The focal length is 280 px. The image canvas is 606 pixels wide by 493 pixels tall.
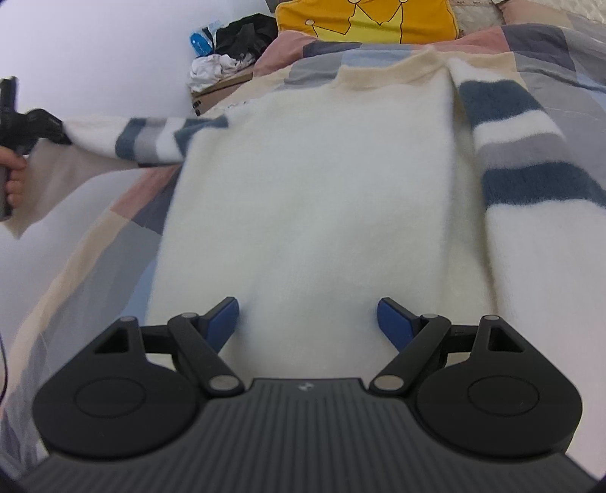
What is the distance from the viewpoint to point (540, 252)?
0.406 ft

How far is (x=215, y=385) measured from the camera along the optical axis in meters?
0.055

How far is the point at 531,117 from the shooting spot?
17.3 cm

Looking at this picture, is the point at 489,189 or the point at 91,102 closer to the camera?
the point at 489,189

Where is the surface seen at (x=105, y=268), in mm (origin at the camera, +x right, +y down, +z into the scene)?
(-300, 50, 332)

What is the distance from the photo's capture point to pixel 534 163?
0.504ft

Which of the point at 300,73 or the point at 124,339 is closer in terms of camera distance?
the point at 124,339

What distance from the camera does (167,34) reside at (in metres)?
0.909

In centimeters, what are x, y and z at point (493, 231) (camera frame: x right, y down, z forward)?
(11.5, -0.2, 14.8)

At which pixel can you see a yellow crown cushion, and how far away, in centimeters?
[363,19], 67.3 centimeters

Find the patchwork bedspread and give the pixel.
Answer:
(113,242)

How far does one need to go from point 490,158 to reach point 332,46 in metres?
0.678

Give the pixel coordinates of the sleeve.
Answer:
(151, 140)

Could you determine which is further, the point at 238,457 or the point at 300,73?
the point at 300,73

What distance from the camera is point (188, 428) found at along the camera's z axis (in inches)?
1.63

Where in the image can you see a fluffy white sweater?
[314,197]

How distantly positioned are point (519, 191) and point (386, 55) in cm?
55.6

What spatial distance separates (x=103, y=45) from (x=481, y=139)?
1285 millimetres

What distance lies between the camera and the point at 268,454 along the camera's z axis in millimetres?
37

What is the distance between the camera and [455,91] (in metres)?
0.269

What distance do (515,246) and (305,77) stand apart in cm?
65.0
